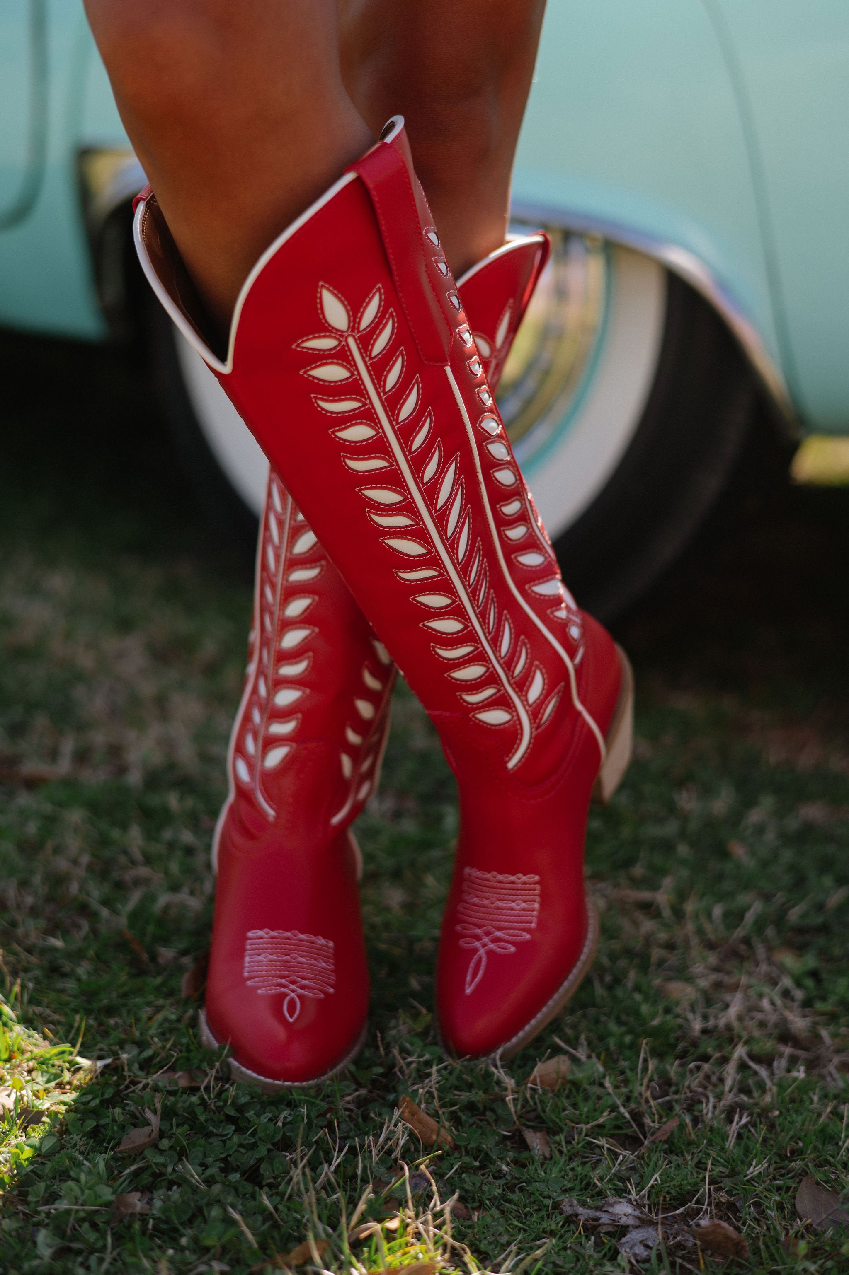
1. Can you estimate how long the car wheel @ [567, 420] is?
65 cm
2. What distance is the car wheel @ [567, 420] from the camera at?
192 cm
